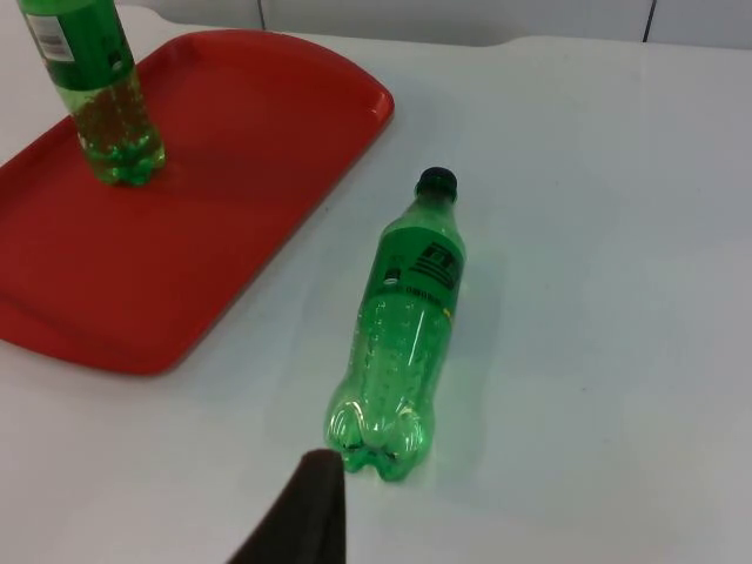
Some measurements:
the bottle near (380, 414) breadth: 6 cm
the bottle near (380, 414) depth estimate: 40 cm
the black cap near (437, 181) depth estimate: 53 cm
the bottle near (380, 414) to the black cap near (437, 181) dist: 20 cm
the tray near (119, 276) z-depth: 53 cm
